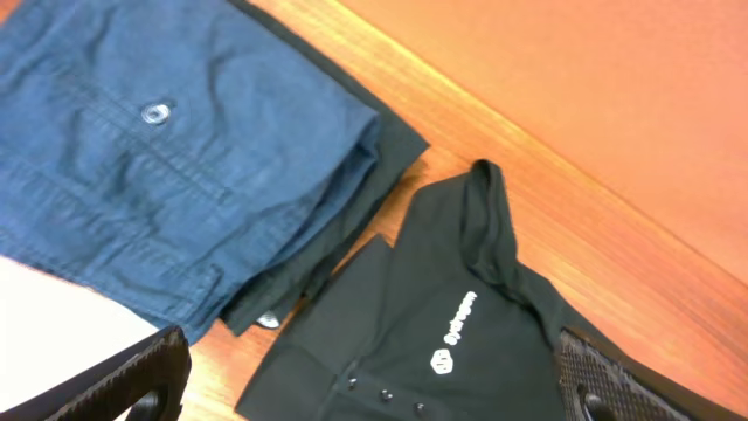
[request] Along the tool's pointing axis, how far past the tip is the logo near x=442, y=363? I need it in inches. Tell me briefly.
[reply] About 8.3 inches.
[request] The logo near x=442, y=363 — left of the gripper or not? (Y/N)
[reply] N
[request] Please report the up or down distance, in the wrist camera image, between the gripper's pointing line and the logo near x=442, y=363. I need it in inches. Tell me briefly.
[reply] Around 9.5 inches down, I think.
